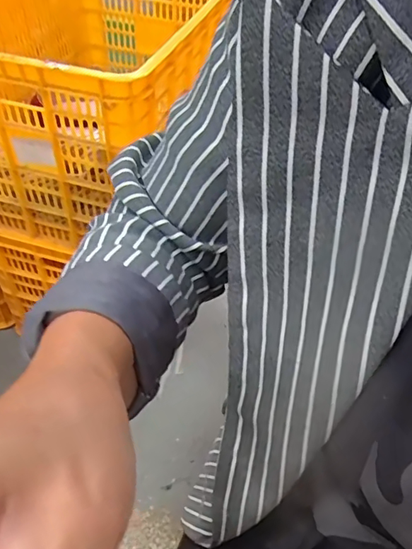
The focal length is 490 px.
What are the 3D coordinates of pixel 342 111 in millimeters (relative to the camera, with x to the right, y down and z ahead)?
(48, -56, 176)

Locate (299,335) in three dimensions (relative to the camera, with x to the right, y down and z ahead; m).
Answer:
(0.044, 0.029, 0.223)

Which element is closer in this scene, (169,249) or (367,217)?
(367,217)

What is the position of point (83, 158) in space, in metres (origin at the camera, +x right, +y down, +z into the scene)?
(-0.218, -0.203, 0.894)

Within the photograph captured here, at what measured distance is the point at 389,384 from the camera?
0.199 metres

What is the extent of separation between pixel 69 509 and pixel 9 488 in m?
0.014

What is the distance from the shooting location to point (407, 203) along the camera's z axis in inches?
6.91

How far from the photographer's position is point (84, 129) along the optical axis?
33.72 inches

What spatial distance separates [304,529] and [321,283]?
188mm

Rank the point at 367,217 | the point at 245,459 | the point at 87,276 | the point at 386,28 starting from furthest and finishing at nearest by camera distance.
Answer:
the point at 245,459
the point at 87,276
the point at 367,217
the point at 386,28

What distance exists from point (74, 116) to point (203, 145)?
0.658 metres

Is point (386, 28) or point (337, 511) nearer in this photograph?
point (386, 28)

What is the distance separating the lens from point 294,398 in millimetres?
233

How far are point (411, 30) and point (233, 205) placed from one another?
0.286ft

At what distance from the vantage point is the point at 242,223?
214 millimetres

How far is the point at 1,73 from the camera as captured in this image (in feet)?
2.647

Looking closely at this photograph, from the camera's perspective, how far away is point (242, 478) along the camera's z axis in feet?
0.902

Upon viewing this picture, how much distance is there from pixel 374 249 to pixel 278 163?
4.9 centimetres

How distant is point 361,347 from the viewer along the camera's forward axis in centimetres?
20.1

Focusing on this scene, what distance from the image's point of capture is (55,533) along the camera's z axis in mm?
101

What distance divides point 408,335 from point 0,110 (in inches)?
32.75

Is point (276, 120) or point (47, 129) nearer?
point (276, 120)

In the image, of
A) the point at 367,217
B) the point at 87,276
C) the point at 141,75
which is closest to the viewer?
the point at 367,217
